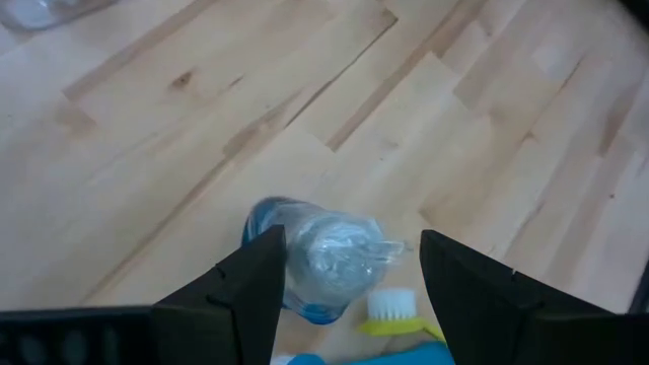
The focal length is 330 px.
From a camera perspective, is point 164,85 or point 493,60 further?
point 493,60

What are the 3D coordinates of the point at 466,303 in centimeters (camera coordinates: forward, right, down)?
(7.7, 3.3, 2.8)

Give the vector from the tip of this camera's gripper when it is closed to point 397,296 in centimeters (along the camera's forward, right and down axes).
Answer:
(15.3, 4.6, 7.1)

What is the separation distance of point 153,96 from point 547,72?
459 mm

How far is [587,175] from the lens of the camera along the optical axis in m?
0.401

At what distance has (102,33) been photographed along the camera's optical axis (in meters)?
0.267

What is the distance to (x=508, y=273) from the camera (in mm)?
74

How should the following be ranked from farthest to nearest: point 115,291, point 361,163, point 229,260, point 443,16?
point 443,16, point 361,163, point 115,291, point 229,260

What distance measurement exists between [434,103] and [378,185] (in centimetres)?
11.7

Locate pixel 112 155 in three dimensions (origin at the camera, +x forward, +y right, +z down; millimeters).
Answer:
(250, -166, -22)

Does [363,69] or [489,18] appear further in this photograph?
[489,18]

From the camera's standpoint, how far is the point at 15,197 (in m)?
0.227

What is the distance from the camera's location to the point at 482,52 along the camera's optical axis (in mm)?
393

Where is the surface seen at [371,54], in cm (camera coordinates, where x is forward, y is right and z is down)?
(34.2, 4.6, -13.6)

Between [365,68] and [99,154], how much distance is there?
0.819ft

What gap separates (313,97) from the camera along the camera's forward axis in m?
0.312

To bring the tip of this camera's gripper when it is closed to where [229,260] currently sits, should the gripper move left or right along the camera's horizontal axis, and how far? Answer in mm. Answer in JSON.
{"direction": "left", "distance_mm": 34}

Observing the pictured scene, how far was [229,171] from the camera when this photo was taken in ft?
0.902

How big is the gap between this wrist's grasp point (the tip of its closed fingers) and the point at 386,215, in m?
0.206

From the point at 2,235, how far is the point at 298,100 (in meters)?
0.239

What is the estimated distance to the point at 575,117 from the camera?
41.7 cm

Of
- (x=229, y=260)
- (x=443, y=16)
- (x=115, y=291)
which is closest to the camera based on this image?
(x=229, y=260)

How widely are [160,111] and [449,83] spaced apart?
11.65 inches

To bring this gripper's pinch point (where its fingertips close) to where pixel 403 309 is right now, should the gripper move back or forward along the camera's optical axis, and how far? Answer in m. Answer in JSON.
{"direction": "forward", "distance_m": 0.151}

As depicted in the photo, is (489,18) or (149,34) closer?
(149,34)

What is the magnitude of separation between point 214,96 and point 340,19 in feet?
0.514

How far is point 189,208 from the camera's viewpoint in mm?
260
